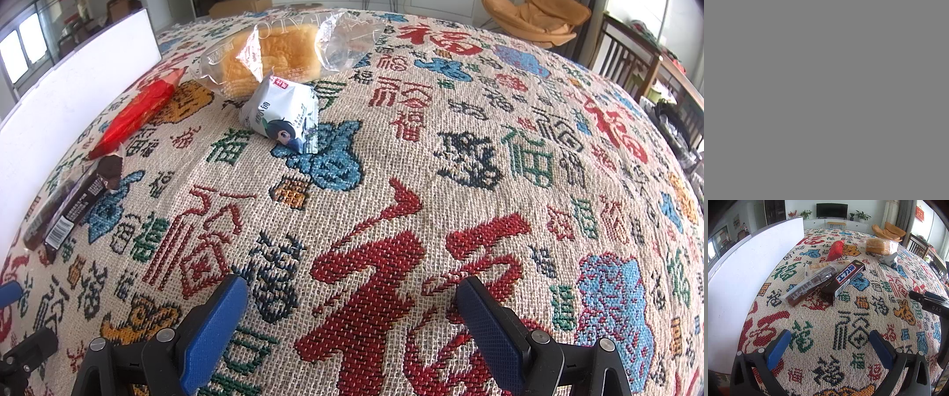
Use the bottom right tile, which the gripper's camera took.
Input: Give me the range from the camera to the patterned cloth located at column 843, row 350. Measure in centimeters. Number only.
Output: 10.3
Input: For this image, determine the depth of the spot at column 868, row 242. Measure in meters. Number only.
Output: 0.213
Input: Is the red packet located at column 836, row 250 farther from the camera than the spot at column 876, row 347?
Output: yes
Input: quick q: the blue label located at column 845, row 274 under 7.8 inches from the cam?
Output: yes
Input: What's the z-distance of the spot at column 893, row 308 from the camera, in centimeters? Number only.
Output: 13.5
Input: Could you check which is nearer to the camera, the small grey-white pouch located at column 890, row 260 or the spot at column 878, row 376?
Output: spot at column 878, row 376
